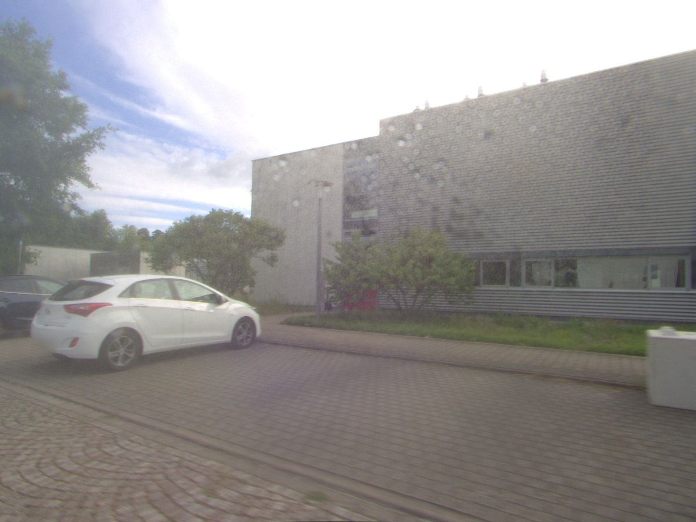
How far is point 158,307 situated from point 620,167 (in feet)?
50.0

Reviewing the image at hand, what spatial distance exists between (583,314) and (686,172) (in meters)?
5.30

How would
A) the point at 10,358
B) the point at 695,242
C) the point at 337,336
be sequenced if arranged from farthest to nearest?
the point at 695,242, the point at 337,336, the point at 10,358

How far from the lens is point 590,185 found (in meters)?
15.4

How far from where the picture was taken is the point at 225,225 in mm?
15246

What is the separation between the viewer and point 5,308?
30.9ft

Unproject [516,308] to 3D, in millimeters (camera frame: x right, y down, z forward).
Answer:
(6392, 1749, 16421)

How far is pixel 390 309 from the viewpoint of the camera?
53.3 feet

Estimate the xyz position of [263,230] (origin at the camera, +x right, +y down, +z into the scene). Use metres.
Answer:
(-3.12, -1.08, 15.70)

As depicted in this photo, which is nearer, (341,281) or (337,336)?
(337,336)

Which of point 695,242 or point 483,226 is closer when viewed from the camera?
point 695,242

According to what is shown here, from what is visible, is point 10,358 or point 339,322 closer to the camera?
point 10,358

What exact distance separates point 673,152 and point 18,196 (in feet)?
73.6

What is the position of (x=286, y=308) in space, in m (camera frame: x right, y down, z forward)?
(-2.72, 2.00, 18.57)

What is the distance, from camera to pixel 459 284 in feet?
45.8

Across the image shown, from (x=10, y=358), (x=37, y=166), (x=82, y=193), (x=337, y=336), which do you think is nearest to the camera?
(x=10, y=358)

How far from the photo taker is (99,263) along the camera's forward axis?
41.5 m

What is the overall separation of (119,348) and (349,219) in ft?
51.5

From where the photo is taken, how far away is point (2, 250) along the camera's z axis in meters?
15.8

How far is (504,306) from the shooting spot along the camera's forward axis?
1662cm

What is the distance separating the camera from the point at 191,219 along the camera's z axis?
15.3 meters

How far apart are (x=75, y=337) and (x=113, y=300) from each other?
0.73 meters

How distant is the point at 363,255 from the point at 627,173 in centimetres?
937
